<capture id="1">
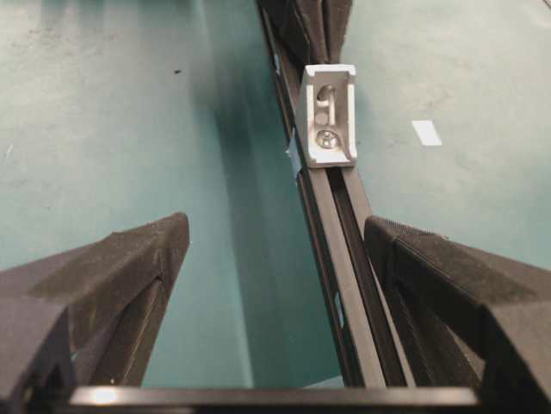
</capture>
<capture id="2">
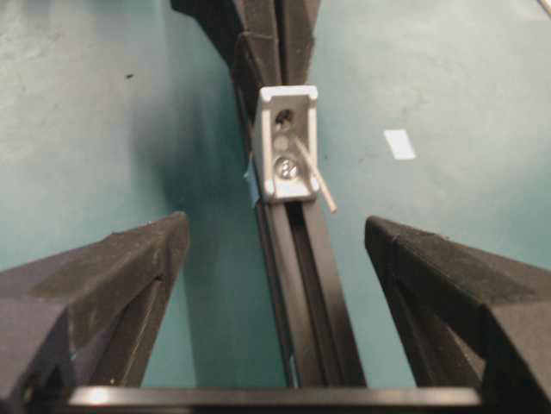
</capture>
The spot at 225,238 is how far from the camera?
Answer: 22.0 cm.
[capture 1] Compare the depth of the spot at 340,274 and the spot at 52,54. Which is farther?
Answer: The spot at 52,54.
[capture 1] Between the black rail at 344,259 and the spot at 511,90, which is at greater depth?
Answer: The spot at 511,90.
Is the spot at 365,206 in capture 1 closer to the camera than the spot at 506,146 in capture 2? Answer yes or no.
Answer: Yes.
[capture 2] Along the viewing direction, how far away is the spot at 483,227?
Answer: 24.0 cm.
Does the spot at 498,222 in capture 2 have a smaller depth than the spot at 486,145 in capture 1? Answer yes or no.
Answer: Yes.
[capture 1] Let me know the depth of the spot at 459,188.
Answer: 26.0 cm.
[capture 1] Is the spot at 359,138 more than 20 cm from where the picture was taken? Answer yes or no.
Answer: Yes.
